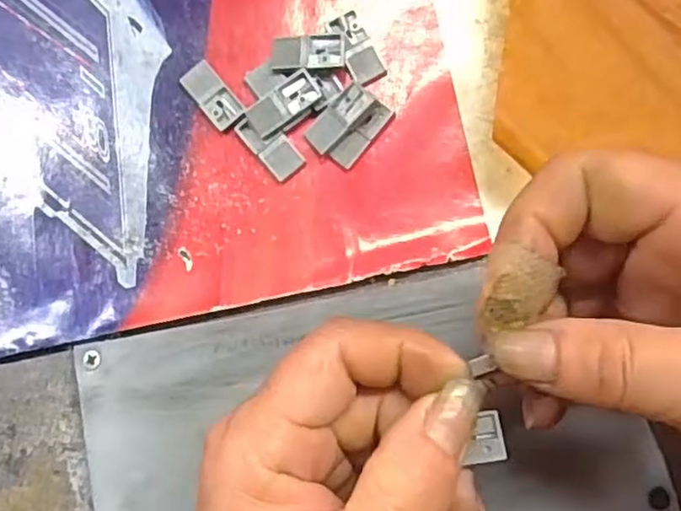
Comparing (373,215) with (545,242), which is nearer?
(545,242)

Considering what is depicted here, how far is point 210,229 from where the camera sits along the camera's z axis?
0.254 meters

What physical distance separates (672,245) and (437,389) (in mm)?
67

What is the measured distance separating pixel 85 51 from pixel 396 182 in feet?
0.449

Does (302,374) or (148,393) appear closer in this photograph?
(302,374)

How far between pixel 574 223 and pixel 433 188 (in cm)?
8.4

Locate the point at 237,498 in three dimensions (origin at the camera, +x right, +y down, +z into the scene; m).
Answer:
(-0.026, 0.060, 0.164)

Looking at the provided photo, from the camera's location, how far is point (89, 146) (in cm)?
26.2

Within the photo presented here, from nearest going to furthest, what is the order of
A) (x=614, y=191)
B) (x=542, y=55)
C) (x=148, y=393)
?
(x=614, y=191) → (x=542, y=55) → (x=148, y=393)

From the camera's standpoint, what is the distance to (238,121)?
9.98 inches

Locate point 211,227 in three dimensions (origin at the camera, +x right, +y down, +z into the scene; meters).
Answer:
(-0.050, -0.011, 0.255)

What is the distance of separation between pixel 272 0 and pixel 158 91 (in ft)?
0.189

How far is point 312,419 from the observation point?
6.76 inches

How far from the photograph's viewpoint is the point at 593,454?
0.233 meters

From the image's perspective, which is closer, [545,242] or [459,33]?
[545,242]

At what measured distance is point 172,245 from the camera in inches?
10.03

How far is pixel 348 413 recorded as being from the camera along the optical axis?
0.188 m

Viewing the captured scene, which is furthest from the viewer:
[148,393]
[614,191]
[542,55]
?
[148,393]

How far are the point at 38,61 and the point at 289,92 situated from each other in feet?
0.357

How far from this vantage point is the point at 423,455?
0.166 metres

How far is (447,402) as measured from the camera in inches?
6.87

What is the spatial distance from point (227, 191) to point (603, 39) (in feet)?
0.465

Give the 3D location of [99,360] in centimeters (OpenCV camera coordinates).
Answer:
(-9.1, 4.0, 24.6)
